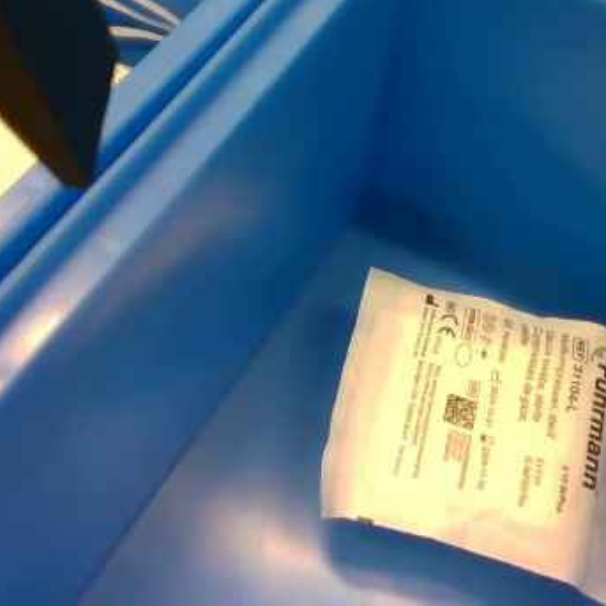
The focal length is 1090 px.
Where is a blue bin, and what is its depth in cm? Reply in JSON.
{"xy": [477, 101], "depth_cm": 30.2}
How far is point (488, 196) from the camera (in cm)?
32.9
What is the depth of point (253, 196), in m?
0.248
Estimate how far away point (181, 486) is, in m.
0.293
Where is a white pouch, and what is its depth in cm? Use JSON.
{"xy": [483, 421], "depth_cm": 28.5}
